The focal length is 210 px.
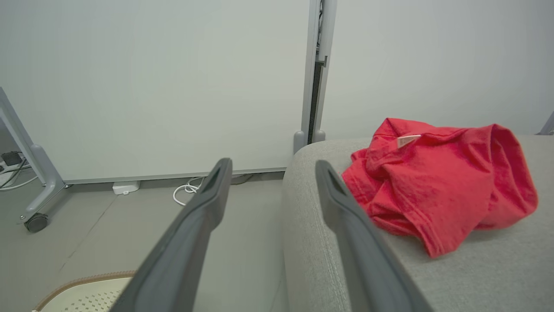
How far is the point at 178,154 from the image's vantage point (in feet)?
2.549

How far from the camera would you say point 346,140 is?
19.51 inches

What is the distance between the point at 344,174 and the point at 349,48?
49.5cm

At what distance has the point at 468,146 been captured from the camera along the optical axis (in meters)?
0.244

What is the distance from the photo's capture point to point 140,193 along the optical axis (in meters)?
0.841

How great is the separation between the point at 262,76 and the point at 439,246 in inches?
23.72

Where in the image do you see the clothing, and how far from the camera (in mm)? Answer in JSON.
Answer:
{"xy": [437, 190], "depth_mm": 221}

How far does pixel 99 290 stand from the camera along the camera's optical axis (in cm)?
41.3

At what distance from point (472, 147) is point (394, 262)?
0.271 m

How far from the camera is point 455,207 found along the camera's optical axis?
8.31 inches

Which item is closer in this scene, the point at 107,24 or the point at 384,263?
the point at 384,263

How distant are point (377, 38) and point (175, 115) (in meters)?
0.678

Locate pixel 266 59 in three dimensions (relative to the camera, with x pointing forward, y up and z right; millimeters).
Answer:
(637, 288, -26)

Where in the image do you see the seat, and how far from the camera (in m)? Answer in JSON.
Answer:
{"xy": [311, 242], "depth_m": 0.299}

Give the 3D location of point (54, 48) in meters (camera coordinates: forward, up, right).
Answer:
(0.555, 0.300, -0.622)

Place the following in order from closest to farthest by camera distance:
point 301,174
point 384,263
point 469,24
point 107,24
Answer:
point 384,263 < point 301,174 < point 107,24 < point 469,24

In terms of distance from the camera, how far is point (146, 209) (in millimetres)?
769

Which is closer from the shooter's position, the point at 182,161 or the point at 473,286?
the point at 473,286

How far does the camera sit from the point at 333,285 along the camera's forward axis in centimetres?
23.6
